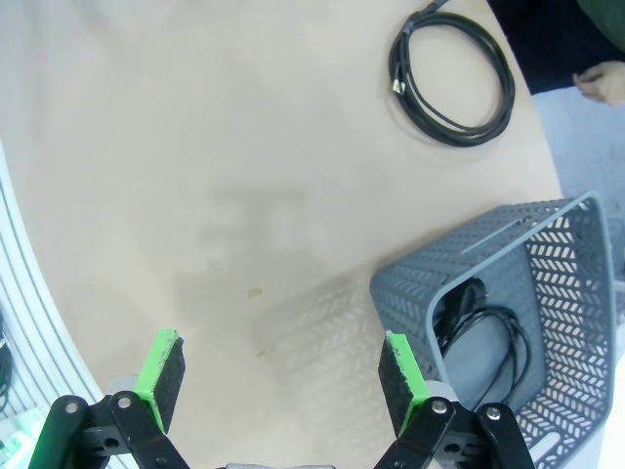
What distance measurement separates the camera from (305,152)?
317mm

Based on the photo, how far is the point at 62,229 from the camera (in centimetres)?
27.4

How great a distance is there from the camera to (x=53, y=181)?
268mm

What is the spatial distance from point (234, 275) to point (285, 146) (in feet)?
0.409

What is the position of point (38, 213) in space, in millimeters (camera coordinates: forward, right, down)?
(267, -262, -27)

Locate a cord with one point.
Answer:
(497,341)

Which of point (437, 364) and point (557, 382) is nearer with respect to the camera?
point (437, 364)

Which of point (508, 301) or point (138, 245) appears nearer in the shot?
point (138, 245)

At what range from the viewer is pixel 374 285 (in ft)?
1.080

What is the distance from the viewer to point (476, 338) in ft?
1.205

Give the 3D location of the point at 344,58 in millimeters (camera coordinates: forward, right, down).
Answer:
(318, 31, -181)

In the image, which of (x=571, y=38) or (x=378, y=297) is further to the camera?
(x=571, y=38)

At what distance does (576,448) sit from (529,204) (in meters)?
0.302

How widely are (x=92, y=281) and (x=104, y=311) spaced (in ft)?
0.098

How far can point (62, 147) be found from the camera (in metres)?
0.268

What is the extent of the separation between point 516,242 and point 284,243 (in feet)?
0.639

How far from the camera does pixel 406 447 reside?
7.2 centimetres

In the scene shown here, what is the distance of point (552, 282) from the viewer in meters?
0.349
